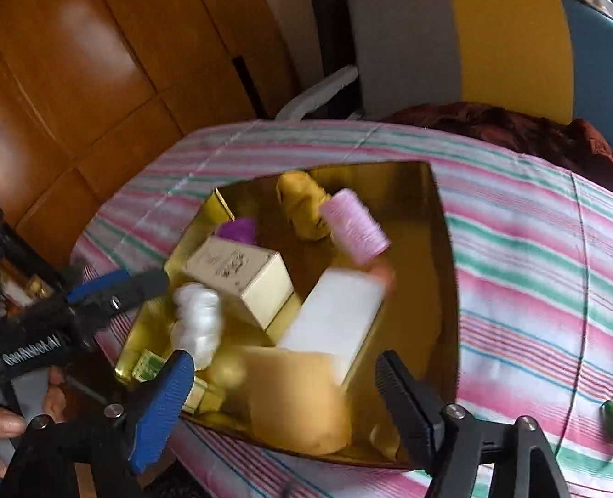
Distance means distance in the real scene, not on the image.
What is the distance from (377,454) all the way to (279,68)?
4.916 ft

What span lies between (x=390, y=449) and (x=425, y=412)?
4.91 inches

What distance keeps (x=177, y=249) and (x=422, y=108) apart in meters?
0.671

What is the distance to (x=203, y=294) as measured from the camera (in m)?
0.227

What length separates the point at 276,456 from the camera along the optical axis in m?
0.169

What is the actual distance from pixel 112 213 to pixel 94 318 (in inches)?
24.91

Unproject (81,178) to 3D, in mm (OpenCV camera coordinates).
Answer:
(-694, -243, 656)

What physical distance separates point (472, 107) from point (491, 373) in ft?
1.926

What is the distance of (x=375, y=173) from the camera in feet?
0.997

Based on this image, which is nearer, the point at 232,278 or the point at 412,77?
the point at 232,278

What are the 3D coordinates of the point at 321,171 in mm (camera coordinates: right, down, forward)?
(18, -91, 320)

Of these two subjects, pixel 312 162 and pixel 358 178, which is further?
pixel 312 162

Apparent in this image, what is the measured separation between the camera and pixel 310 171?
32.4 cm

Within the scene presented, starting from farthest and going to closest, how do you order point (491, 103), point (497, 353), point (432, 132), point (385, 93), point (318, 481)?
point (385, 93)
point (491, 103)
point (432, 132)
point (497, 353)
point (318, 481)

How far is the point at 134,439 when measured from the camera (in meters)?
0.054

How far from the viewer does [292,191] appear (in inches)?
11.40

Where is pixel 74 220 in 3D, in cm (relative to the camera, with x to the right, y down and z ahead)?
(-72.4, -11.1, 66.5)

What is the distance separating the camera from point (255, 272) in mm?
229

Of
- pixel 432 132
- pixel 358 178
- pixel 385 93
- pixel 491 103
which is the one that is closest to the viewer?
pixel 358 178

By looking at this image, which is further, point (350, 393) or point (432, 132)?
point (432, 132)

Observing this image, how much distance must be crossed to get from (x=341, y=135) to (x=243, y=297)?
372 millimetres

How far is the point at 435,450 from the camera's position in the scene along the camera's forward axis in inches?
2.32

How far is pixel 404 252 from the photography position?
0.884ft
